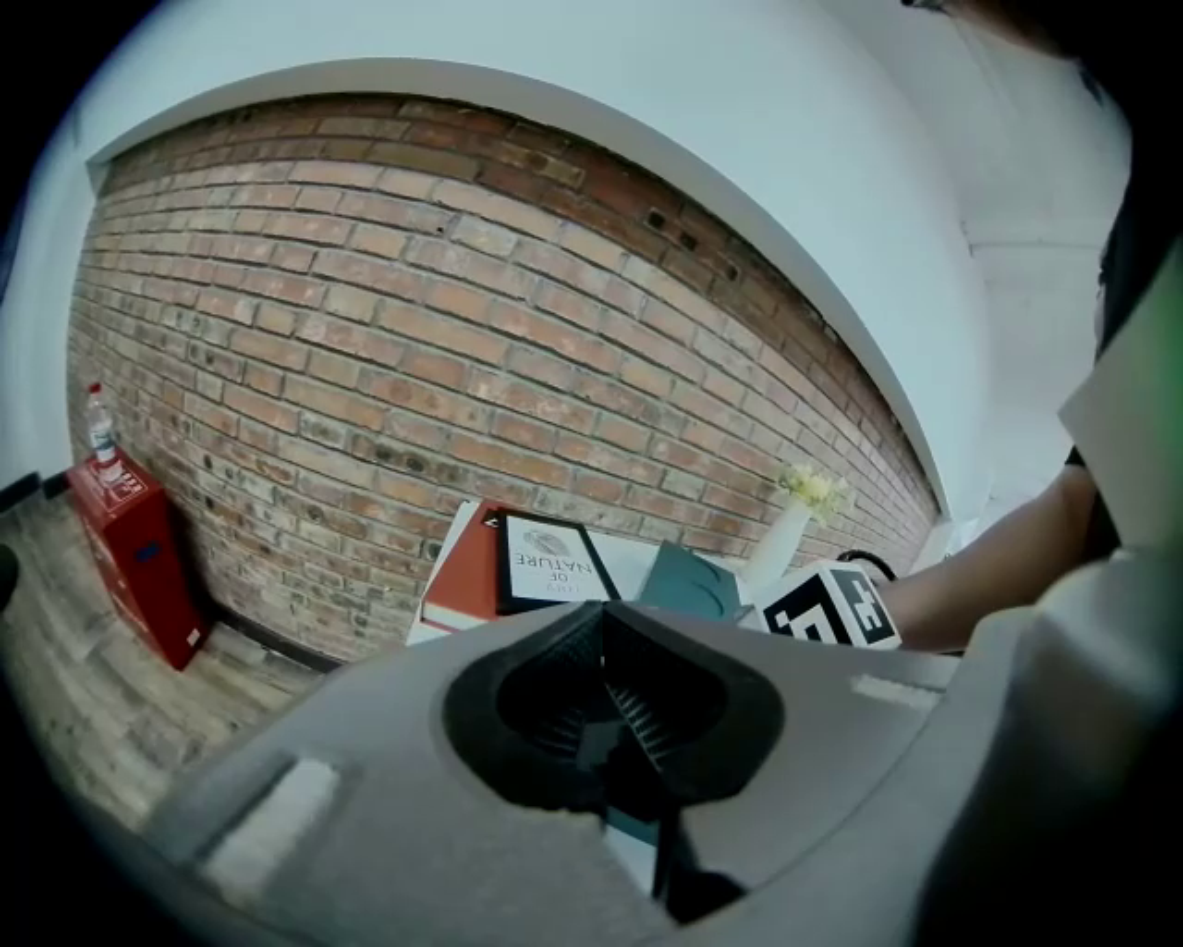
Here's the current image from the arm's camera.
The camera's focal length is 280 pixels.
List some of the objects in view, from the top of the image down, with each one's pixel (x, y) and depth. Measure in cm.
1. yellow white flower: [821, 492]; 52.7 cm
2. white vase: [771, 557]; 59.0 cm
3. teal book: [679, 579]; 39.3 cm
4. red book: [463, 594]; 25.5 cm

